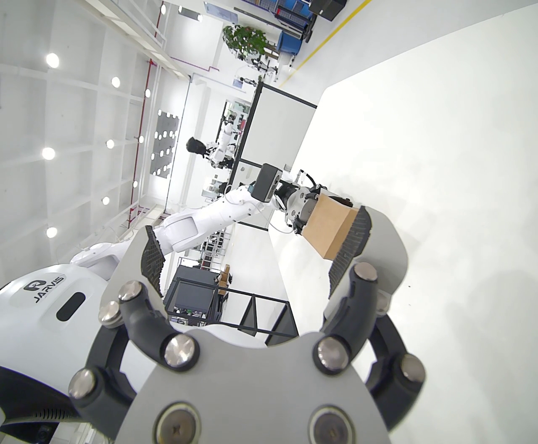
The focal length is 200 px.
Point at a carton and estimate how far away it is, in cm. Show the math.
Position in the image: (326, 228)
Opposite edges: (315, 250), (339, 202)
Size in pixels = sqrt((339 - 315)^2 + (250 - 202)^2) = 54 px
True size: about 8.0 cm
Distance from the camera = focal length * true size / size in pixels = 200 * 8.0 / 54 = 29.6 cm
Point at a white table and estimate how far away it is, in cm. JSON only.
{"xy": [421, 126], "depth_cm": 27.6}
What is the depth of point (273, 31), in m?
3.968
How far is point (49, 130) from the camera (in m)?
3.566
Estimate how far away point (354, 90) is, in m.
0.501
